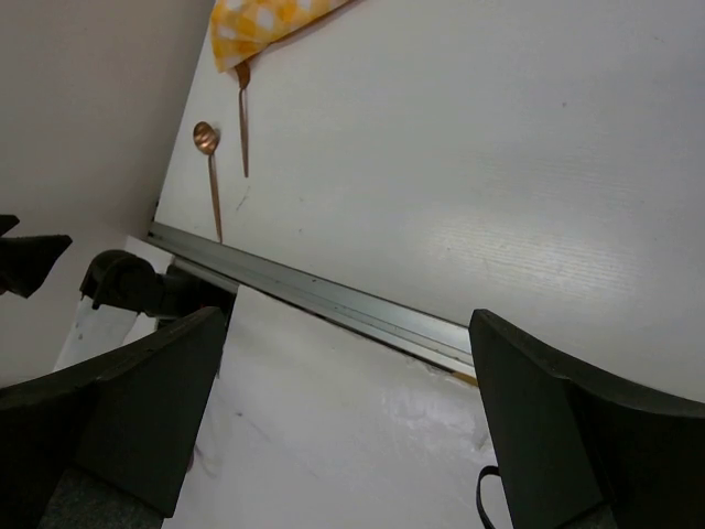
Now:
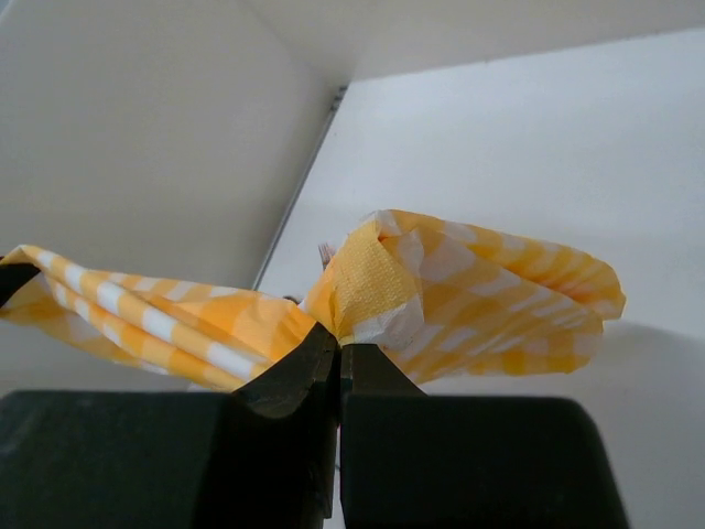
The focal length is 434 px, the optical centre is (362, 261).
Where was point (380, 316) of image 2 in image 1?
moved
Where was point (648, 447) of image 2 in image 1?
[591, 159]
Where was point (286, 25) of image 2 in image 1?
out of view
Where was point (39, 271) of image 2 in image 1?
out of view
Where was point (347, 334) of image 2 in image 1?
moved
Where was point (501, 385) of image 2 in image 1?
[419, 142]
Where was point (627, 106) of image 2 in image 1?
out of view
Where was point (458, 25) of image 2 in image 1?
out of view
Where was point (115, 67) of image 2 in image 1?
out of view
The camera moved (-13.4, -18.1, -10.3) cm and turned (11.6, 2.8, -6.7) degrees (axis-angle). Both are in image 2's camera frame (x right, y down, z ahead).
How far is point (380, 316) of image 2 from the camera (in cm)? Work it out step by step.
In image 1: it moved, so can't triangulate
Estimated depth ≈ 12.5 cm
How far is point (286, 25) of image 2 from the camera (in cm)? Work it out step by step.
In image 1: out of view, so can't triangulate
Estimated depth ≈ 89.6 cm
